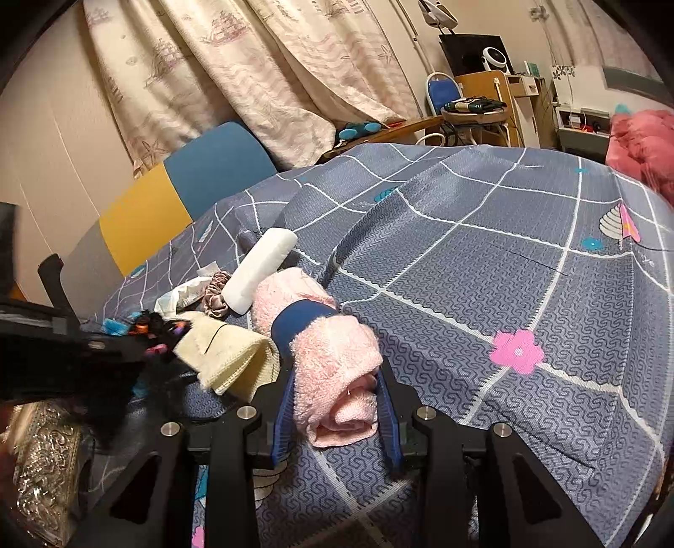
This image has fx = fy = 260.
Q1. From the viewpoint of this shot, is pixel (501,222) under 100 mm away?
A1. nope

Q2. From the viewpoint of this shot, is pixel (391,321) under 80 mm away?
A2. nope

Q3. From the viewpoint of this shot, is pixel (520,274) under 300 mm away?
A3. yep

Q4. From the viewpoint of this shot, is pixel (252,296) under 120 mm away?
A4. nope

